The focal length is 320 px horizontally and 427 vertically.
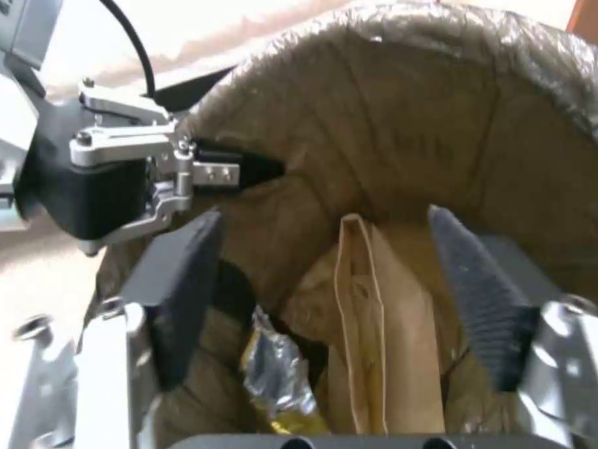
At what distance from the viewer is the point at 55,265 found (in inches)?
30.22

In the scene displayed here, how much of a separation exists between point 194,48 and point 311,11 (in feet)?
0.93

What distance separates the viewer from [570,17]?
2.104 ft

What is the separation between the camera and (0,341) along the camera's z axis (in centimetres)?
64.5

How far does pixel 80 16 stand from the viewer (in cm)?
62.6

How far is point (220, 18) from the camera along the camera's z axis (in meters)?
0.71

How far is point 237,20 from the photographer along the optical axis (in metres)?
0.72

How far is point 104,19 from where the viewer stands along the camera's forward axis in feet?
2.10

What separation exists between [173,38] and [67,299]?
49.3cm

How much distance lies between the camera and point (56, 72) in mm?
650

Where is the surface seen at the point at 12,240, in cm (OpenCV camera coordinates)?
(-73.2, 3.1, 81.0)

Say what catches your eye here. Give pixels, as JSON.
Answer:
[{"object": "bin", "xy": [409, 121]}, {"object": "gold wrapper", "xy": [277, 375]}, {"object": "tan folded paper", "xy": [375, 330]}]

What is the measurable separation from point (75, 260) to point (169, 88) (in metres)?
0.39

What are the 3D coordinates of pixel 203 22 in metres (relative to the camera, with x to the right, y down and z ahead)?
(-0.212, -0.334, 0.703)

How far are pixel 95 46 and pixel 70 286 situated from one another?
1.322 ft
